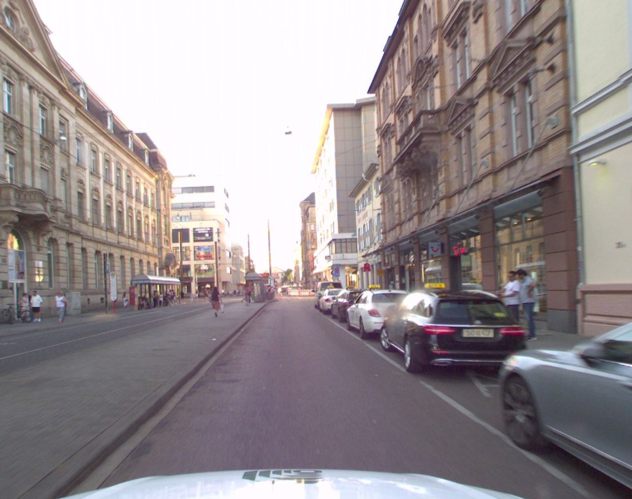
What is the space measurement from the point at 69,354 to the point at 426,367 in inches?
338

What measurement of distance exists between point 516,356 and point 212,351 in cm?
751

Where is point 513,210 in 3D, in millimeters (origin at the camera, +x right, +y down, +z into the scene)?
(5895, -1106, 15460)

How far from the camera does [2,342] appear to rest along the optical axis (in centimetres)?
1581

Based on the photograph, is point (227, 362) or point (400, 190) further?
point (400, 190)

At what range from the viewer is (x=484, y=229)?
57.5ft

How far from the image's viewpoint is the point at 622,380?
340 centimetres

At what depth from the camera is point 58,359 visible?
971 centimetres

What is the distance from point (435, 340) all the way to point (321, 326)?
11.9 m

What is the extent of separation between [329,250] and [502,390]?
63750 millimetres

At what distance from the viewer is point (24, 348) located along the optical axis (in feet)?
43.7

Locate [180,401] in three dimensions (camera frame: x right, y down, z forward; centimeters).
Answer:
(-195, 213, 664)

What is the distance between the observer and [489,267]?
17207 mm

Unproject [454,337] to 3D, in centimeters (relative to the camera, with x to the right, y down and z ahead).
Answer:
(216, 140, 791)

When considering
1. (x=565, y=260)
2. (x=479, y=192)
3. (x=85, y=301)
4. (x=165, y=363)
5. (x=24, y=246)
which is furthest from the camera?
(x=85, y=301)

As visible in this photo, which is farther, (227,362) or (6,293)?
(6,293)

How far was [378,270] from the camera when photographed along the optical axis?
1349 inches

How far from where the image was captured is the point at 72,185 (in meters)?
37.2

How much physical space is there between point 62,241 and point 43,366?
93.2ft

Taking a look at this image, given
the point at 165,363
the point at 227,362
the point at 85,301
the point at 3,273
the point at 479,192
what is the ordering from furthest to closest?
1. the point at 85,301
2. the point at 3,273
3. the point at 479,192
4. the point at 227,362
5. the point at 165,363

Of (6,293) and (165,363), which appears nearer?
(165,363)

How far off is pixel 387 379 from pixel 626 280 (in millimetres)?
6203

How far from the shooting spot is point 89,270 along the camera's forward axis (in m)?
40.6
